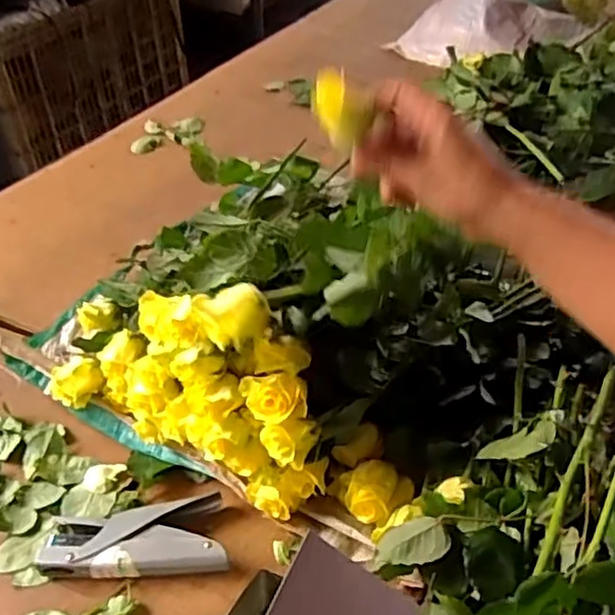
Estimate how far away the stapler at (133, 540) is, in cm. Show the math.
Edge pixels: (38, 566), (220, 544)
Physical size ~ 15.5 cm
Size in pixels = sqrt((220 - 38)**2 + (566 - 544)**2) = 183 px
Focal length ~ 670 px
Distance from the camera = focal length * physical size / size in pixels = 670 * 15.5 / 183 = 56.7 cm
